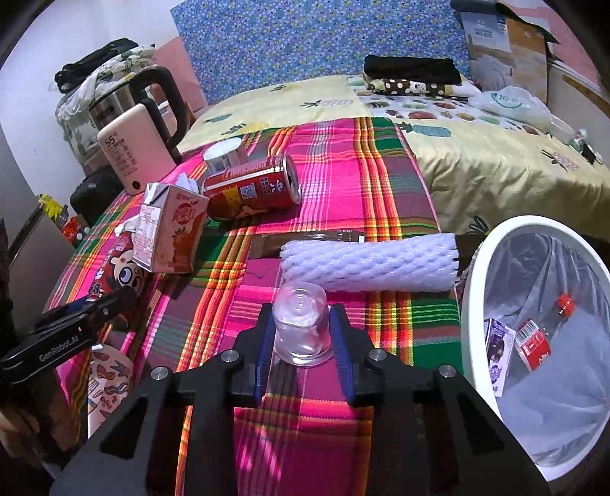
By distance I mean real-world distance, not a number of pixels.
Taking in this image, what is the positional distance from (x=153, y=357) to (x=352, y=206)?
214 mm

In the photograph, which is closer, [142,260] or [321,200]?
[142,260]

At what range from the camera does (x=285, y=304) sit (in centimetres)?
11.7

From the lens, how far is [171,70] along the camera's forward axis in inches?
38.10

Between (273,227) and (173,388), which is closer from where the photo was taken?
(173,388)

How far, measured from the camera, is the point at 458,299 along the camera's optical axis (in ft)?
0.446

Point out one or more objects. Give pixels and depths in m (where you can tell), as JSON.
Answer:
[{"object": "blue floral panel", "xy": [313, 42]}, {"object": "folded black garment", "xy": [410, 69], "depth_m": 0.655}, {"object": "crumpled clear plastic bag", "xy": [511, 101]}, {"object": "pink-and-green plaid cloth", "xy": [343, 183], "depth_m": 0.233}, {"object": "open cardboard box", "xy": [511, 38]}, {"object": "pale yellow bedspread", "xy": [496, 168]}]

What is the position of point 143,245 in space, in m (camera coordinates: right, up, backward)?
(-0.123, 0.005, -0.157)

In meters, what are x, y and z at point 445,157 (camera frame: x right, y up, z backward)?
(0.297, 0.193, -0.377)

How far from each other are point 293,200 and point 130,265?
156 mm

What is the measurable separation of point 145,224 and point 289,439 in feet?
0.593

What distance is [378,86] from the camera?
0.728m

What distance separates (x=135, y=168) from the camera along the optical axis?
0.336m

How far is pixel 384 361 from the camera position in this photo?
0.071 m

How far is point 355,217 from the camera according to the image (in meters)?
0.197

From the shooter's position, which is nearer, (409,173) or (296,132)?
(409,173)

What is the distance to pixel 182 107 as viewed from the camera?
1.057 ft

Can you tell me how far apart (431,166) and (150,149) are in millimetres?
538
